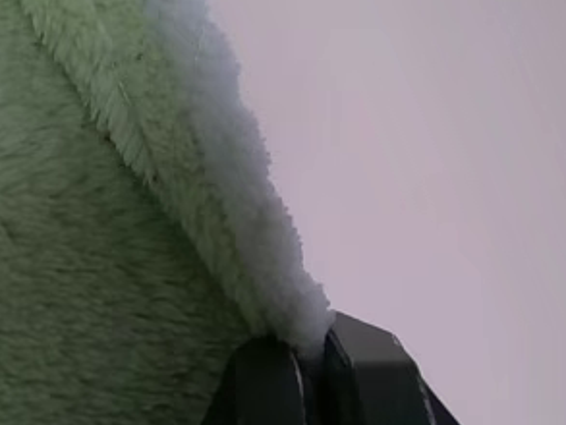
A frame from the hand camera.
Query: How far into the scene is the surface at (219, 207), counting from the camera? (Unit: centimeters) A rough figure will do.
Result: 9 cm
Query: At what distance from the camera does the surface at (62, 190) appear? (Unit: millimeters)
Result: 88 mm
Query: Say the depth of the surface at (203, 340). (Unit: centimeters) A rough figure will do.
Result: 9 cm
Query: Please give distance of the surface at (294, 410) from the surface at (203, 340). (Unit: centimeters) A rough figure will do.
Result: 2 cm
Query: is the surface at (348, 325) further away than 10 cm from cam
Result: nope
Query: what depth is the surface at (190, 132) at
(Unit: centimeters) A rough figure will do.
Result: 9 cm
